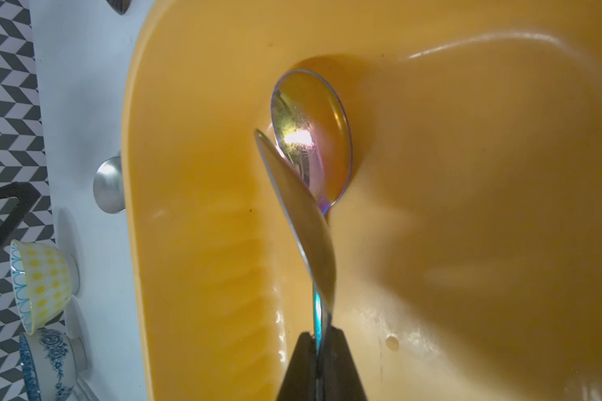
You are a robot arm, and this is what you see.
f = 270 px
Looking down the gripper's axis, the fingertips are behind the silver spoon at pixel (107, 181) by 7.4 in.
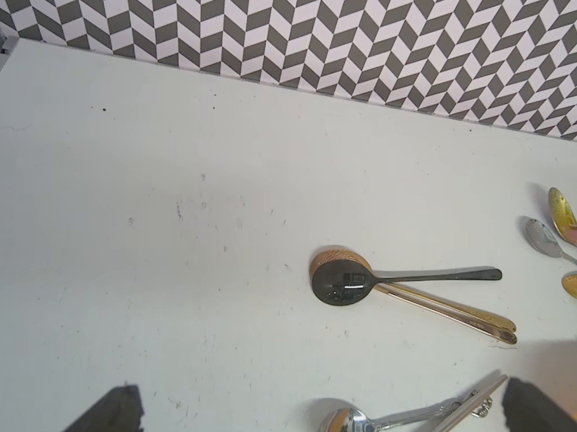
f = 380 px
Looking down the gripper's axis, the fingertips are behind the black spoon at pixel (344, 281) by 8.2 in.
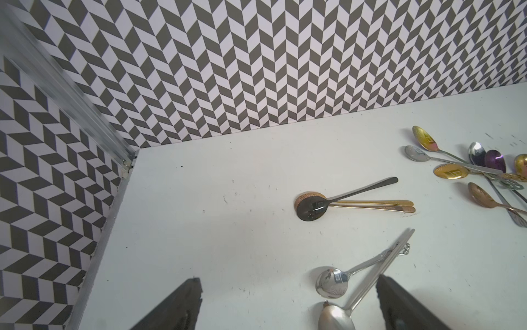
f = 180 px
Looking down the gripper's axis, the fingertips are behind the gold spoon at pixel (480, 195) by 8.3 in.
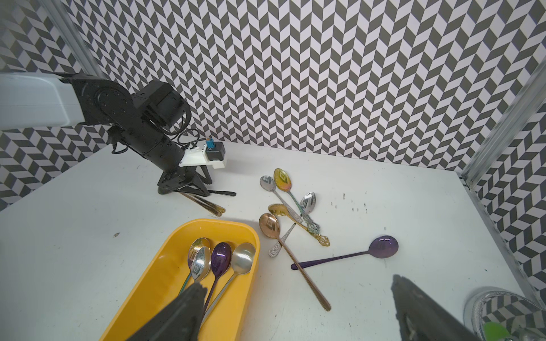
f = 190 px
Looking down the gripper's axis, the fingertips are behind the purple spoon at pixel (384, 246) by 8.5 in.
